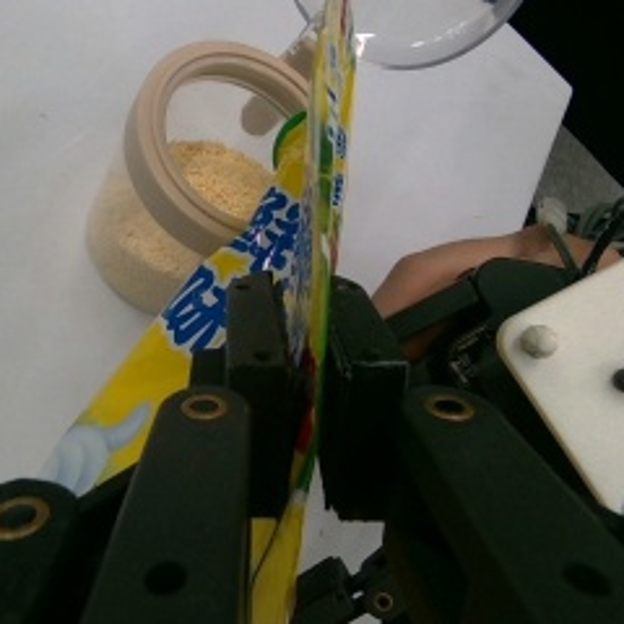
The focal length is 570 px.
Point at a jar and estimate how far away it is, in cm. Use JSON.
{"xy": [167, 172], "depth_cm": 17.6}
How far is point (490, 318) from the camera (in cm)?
14.4
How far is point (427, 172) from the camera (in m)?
0.355
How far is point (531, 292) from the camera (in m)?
0.146
